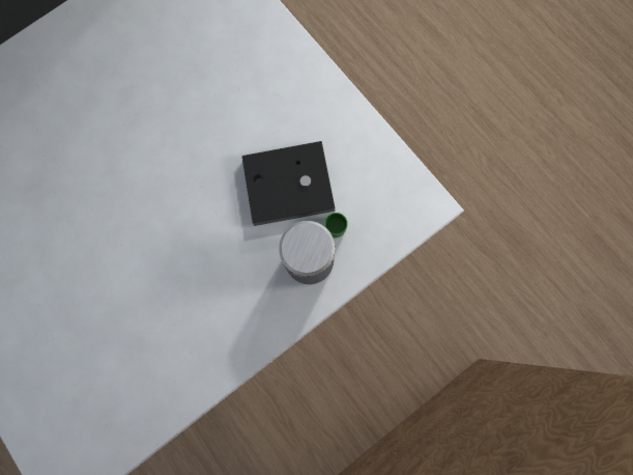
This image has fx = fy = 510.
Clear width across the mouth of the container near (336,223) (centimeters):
3.1
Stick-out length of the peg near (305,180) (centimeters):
0.6
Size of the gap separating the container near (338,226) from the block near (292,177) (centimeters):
0.9
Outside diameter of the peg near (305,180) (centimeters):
1.6
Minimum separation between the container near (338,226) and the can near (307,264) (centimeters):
1.0
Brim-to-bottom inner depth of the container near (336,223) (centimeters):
2.7
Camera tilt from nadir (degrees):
12
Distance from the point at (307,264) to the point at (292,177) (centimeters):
17.5
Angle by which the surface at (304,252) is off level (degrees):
0
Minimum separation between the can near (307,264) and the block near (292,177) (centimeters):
3.2
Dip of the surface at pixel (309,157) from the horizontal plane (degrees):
0
